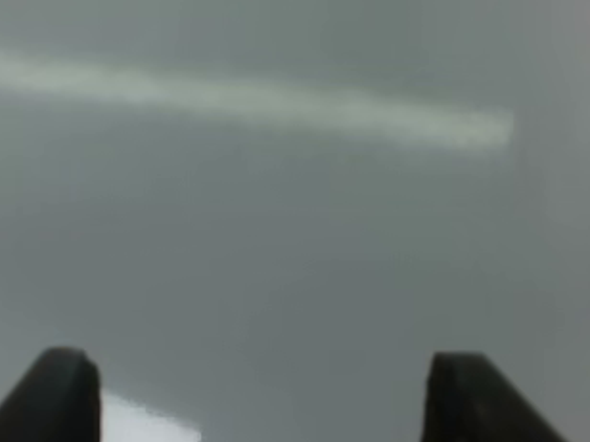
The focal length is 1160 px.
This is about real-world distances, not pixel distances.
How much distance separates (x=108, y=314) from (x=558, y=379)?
0.102 m

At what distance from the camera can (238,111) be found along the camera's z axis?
0.849 ft

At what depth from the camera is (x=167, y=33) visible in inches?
10.06

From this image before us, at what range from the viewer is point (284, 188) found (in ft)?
0.859

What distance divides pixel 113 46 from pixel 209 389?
8.1 centimetres

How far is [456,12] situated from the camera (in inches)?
10.10

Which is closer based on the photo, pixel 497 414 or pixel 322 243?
pixel 497 414

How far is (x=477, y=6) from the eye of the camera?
0.842ft

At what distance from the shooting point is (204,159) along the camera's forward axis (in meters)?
0.260

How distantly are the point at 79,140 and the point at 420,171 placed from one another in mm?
77

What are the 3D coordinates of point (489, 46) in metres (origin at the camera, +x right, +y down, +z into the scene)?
(0.043, -0.038, 0.258)

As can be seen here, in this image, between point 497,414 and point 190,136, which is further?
point 190,136

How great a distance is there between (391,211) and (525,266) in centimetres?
3.2

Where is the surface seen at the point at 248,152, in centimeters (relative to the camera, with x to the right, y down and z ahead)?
(-1.0, -1.5, 26.0)

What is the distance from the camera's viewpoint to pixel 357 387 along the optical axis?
0.886 ft

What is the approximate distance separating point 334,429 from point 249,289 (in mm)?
37

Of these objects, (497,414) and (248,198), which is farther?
(248,198)

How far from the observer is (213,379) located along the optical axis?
0.269 metres

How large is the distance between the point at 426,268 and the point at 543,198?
0.030 m

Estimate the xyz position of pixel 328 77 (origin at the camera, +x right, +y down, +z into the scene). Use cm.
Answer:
(0.8, -3.2, 25.8)

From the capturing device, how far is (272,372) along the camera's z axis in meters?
0.269
